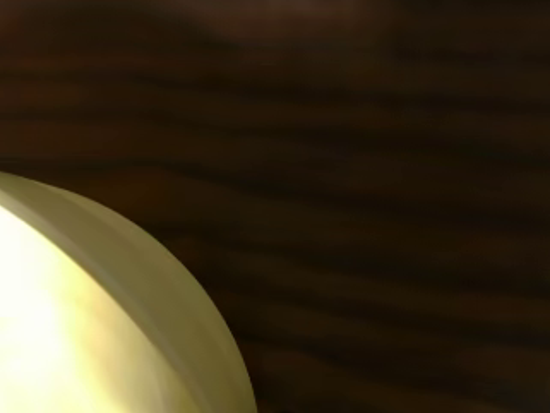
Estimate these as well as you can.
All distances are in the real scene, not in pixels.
range the spot at pixel (322, 40) to the spot at pixel (424, 103): 0.023 m
depth of the spot at pixel (484, 64): 0.104 m
the spot at pixel (324, 326) → the spot at pixel (466, 31) length: 0.061 m
distance camera to the spot at pixel (322, 40): 0.110 m
the spot at pixel (461, 280) distance to camera: 0.105 m
viewer distance to the spot at pixel (424, 103): 0.106 m
